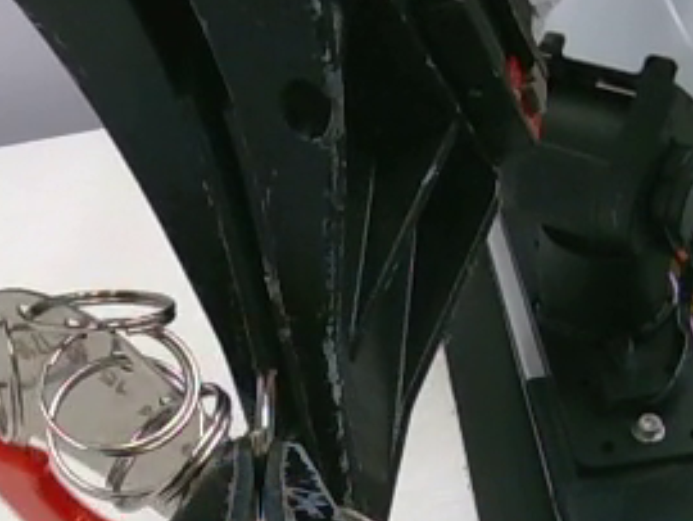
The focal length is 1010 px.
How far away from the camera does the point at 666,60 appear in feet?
1.36

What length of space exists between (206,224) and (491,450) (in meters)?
0.33

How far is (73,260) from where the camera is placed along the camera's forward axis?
2.016 ft

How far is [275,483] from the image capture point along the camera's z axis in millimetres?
123

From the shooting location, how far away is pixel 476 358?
524mm

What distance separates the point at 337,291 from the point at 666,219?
286 mm

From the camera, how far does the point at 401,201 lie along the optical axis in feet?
0.62

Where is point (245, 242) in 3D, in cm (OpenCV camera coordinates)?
(-1.8, -0.3, 17.8)

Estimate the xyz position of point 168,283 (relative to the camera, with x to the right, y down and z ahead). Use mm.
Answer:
(-106, 14, 589)

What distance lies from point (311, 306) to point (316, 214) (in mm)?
16

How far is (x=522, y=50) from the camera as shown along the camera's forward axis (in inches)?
7.96

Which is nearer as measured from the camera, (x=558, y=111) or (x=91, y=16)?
(x=91, y=16)

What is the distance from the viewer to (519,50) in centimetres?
20.2

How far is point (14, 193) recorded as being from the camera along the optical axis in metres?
0.67

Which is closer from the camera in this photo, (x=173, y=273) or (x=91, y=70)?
(x=91, y=70)

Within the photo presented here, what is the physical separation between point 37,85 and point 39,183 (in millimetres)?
105

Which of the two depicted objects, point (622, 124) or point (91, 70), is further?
point (622, 124)

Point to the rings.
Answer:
(106, 391)
